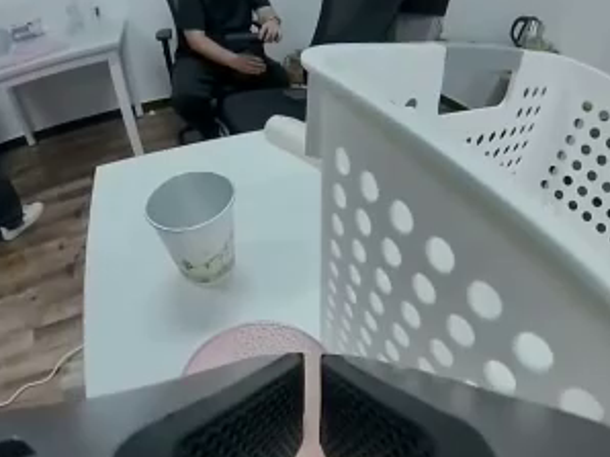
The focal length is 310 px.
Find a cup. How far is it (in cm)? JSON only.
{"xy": [189, 208], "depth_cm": 27.7}
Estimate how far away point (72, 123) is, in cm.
202.8
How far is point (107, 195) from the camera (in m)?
0.374
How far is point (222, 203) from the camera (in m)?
0.281
